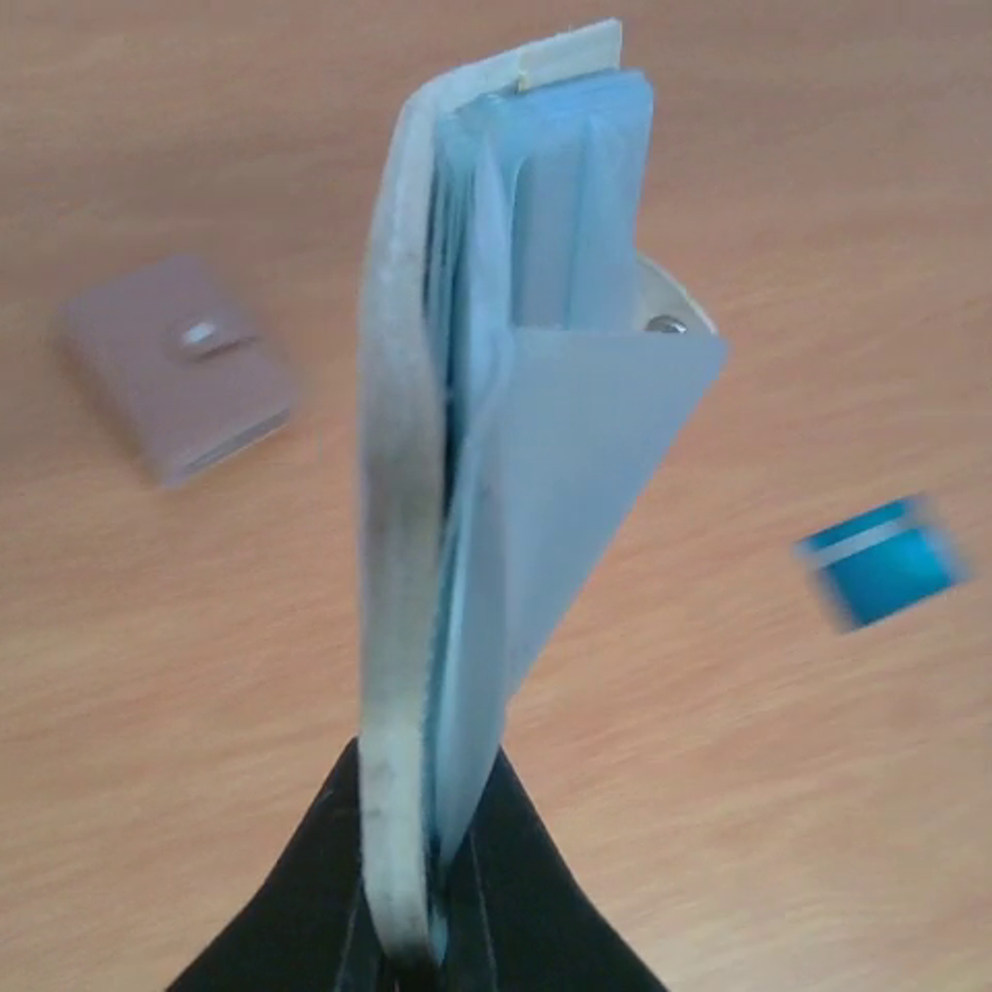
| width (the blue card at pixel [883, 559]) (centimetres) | 5.3 |
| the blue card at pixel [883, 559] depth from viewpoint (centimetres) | 43.8 |
